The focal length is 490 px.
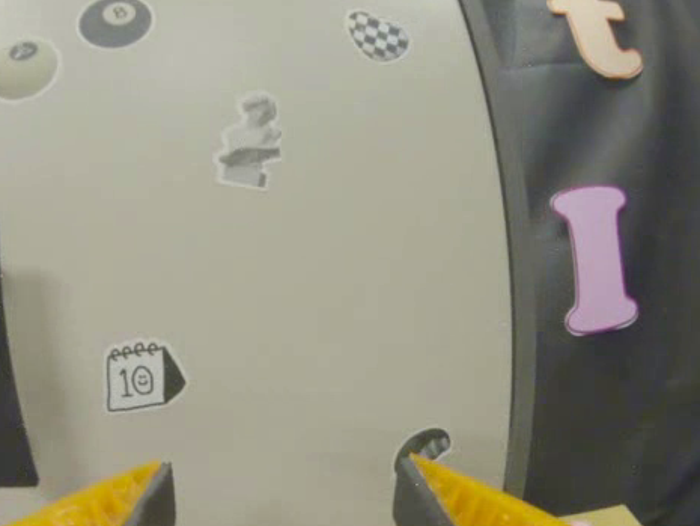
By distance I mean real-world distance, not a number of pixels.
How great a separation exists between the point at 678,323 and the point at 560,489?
0.446m

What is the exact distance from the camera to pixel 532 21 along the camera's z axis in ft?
2.740

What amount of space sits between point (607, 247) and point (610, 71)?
0.411 meters

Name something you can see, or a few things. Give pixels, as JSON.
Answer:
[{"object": "pale grey shoe cabinet", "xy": [258, 256]}]

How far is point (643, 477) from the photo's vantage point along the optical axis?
0.798m

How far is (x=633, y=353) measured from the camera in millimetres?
813

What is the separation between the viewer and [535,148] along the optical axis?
0.844 m

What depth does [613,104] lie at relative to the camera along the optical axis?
2.662 feet

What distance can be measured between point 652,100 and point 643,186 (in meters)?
0.214

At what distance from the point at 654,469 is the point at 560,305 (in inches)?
19.57

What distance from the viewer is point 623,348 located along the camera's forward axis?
2.680 ft

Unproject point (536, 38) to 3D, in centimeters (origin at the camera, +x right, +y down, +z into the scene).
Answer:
(40.1, -51.9, 83.6)

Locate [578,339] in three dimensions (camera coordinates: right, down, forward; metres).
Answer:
(0.438, 0.159, 0.833)

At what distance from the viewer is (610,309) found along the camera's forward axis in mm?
823

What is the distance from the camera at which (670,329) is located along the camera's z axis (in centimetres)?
79.7
